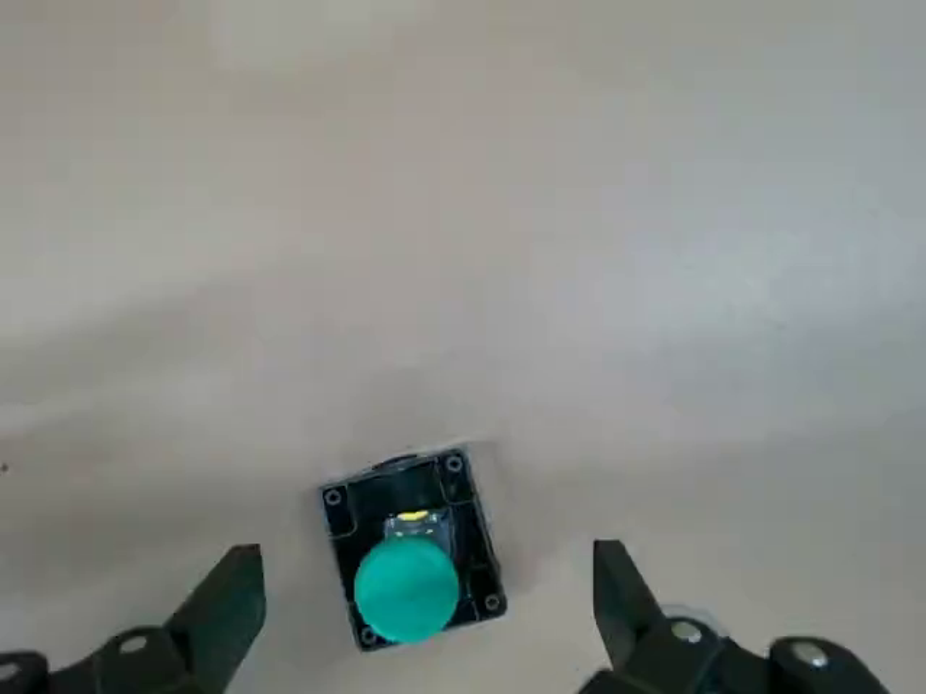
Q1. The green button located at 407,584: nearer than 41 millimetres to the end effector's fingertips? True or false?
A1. false

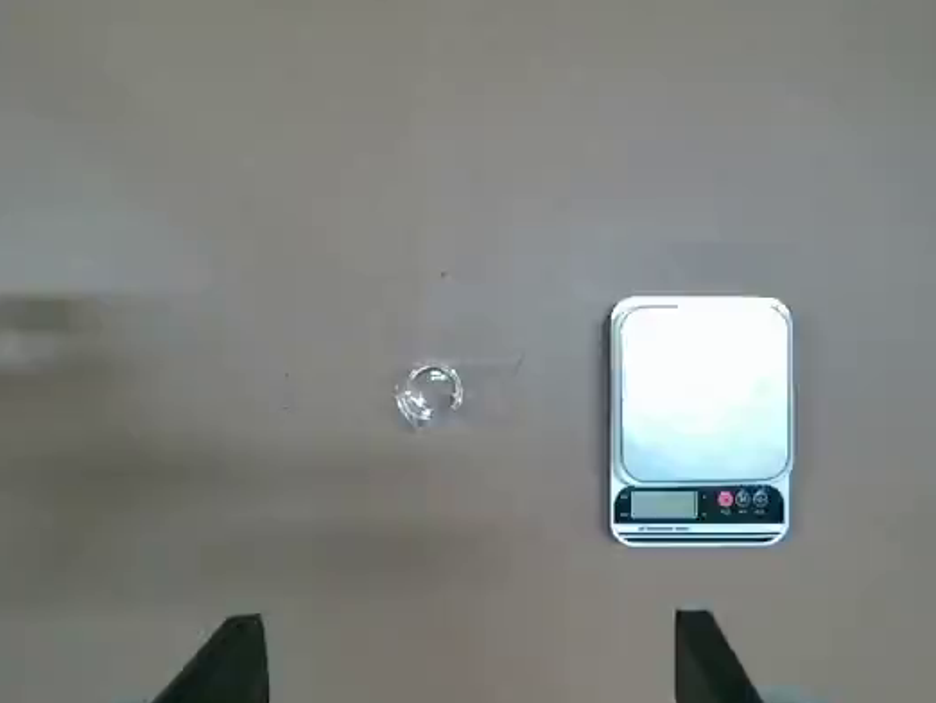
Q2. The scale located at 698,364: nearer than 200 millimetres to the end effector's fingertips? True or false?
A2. false

